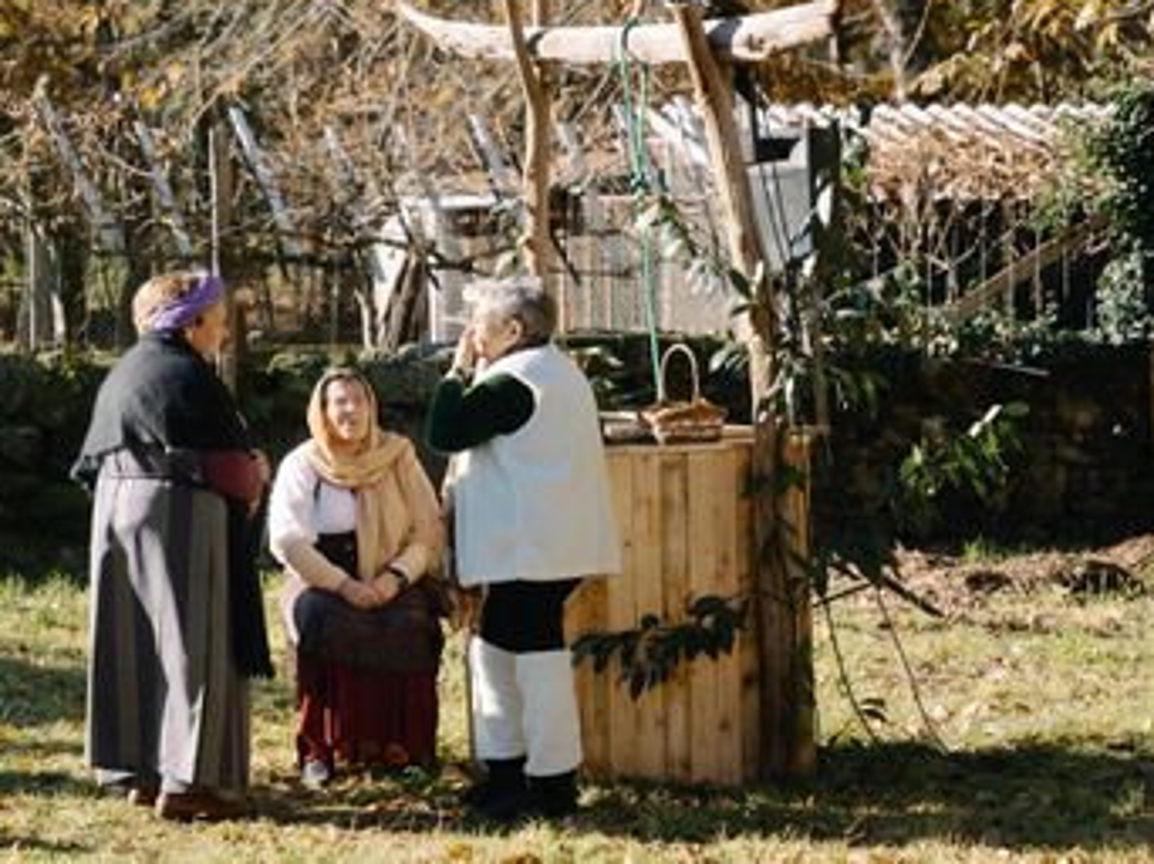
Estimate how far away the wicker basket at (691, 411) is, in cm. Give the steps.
Edges: (682, 342), (682, 442)
Real span ≈ 31.3 cm
Span in the image = 442 - 342 = 100 px
Focal length ≈ 2710 px
Depth = focal length × real span / span in the image = 2710 × 31.3 / 100 = 848.2 cm
